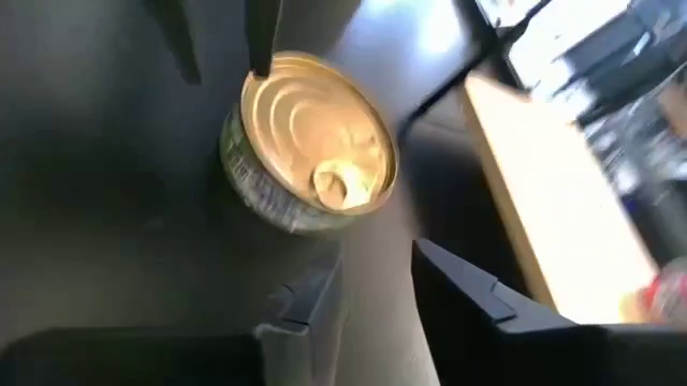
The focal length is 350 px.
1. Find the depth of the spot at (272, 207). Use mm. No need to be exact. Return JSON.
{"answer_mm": 151}
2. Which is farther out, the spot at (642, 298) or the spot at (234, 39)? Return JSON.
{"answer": "spot at (642, 298)"}
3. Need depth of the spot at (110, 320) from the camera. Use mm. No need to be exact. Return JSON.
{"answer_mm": 114}
